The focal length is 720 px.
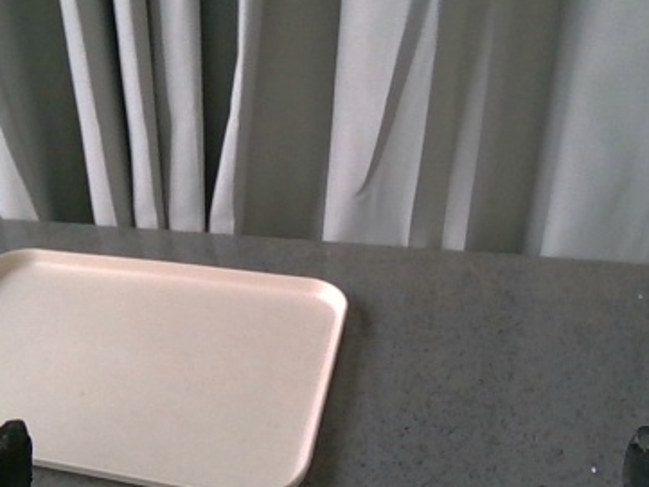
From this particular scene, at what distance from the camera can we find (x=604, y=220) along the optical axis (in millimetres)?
600

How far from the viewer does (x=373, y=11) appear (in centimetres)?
51.9

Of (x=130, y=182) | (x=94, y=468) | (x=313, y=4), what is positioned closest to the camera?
(x=94, y=468)

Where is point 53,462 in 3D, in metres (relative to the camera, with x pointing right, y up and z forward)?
(-0.158, -0.128, 0.399)

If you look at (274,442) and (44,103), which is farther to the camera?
(44,103)

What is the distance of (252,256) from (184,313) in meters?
0.104

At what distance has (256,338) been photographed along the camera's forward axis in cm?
51.9

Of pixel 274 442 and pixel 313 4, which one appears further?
pixel 313 4

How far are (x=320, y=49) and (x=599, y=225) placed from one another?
268mm

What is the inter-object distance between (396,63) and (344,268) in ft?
0.575

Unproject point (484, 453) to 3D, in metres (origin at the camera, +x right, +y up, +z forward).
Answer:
(0.094, -0.125, 0.425)

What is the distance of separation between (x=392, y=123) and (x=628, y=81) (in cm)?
16.9

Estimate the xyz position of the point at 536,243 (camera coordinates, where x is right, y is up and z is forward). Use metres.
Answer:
(0.184, -0.001, 0.641)

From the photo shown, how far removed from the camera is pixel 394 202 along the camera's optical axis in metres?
0.610

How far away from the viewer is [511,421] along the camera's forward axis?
1.480ft

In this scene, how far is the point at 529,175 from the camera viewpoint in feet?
2.034

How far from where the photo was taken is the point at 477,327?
0.540 m

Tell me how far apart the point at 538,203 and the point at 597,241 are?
2.25 inches

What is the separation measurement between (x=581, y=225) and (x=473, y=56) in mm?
171

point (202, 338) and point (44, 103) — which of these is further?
point (44, 103)

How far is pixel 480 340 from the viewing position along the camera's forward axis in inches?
20.70

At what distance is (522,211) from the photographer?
63.7 centimetres

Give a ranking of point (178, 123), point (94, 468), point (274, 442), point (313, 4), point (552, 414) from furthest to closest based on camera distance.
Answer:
1. point (178, 123)
2. point (313, 4)
3. point (552, 414)
4. point (274, 442)
5. point (94, 468)
